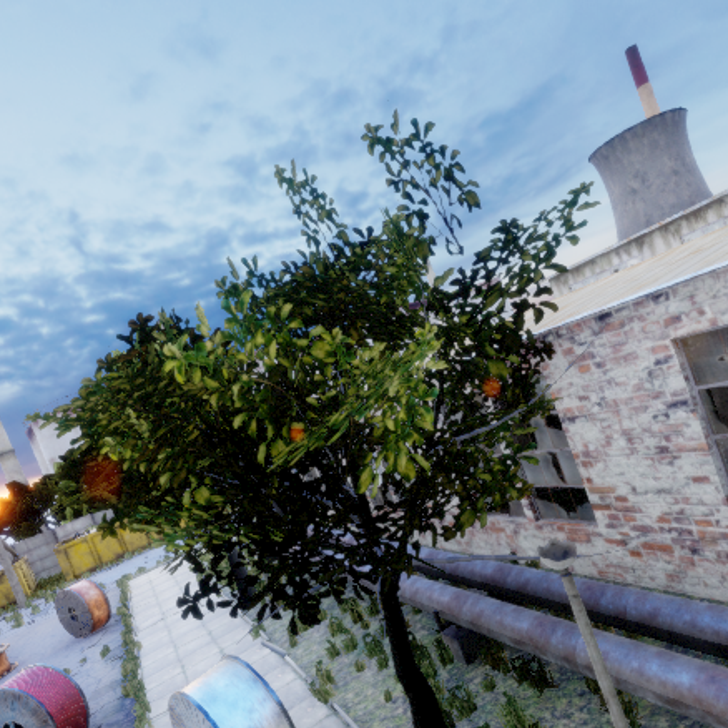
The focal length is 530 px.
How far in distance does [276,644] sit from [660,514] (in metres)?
9.49

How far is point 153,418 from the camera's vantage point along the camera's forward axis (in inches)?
199

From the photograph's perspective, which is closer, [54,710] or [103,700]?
[54,710]

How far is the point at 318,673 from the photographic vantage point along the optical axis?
32.0ft

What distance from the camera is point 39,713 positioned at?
10376 mm

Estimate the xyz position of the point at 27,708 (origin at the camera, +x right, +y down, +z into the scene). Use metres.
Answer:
(-6.84, 7.06, 10.42)

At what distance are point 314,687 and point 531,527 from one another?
566cm

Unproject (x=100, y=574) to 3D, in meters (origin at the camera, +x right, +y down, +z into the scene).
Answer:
(-17.52, 14.18, 34.87)

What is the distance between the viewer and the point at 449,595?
351 inches

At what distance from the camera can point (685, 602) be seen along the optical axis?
6.19 meters

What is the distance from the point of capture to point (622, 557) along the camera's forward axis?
9484mm

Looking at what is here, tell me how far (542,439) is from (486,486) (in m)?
10.3

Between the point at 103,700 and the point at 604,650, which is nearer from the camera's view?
the point at 604,650

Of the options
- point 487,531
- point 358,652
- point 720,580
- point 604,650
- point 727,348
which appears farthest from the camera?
point 487,531

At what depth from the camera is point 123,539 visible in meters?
38.4

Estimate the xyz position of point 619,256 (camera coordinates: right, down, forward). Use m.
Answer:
(15.46, -6.29, 32.38)

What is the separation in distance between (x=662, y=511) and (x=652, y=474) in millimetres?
660

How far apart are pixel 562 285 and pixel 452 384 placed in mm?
32005

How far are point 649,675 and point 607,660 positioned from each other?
546 mm

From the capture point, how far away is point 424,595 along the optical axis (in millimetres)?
9514

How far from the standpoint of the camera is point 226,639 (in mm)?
14452

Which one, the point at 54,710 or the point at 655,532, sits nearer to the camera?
the point at 655,532

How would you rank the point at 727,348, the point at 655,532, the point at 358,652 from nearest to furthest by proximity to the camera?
the point at 655,532 → the point at 727,348 → the point at 358,652
